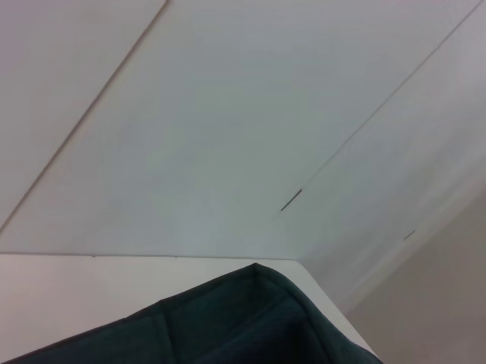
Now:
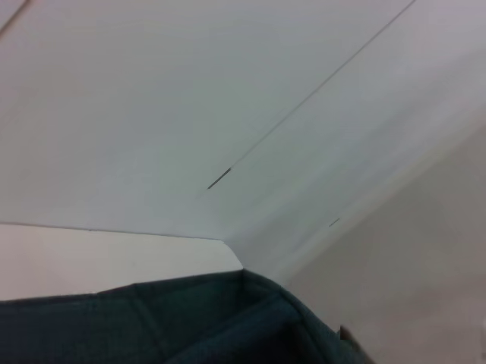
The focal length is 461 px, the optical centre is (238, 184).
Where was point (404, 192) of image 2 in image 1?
[482, 200]
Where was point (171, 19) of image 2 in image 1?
[242, 61]
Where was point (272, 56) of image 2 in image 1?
[336, 81]
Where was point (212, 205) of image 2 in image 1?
[285, 227]
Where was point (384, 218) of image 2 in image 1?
[463, 228]
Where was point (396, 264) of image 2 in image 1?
[481, 275]
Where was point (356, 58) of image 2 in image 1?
[419, 73]
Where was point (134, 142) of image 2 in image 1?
[213, 173]
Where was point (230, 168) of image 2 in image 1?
[301, 190]
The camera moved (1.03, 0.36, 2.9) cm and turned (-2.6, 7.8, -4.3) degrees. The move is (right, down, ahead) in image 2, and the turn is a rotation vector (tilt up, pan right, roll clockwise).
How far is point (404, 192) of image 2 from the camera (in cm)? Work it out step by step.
In image 1: (482, 200)
Lens distortion: small
Corrected for the turn = (482, 200) rotated by (2.6, -7.8, 4.3) degrees = (405, 194)
Parallax in y = 194 − 192 = 2 px, too small to triangulate
Estimated depth ≈ 154.9 cm
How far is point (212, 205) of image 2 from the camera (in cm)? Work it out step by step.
In image 1: (285, 227)
Lens distortion: small
Corrected for the turn = (285, 227) rotated by (2.6, -7.8, 4.3) degrees = (220, 207)
Parallax in x = 220 − 212 = 8 px, too small to triangulate
Estimated depth ≈ 69.7 cm
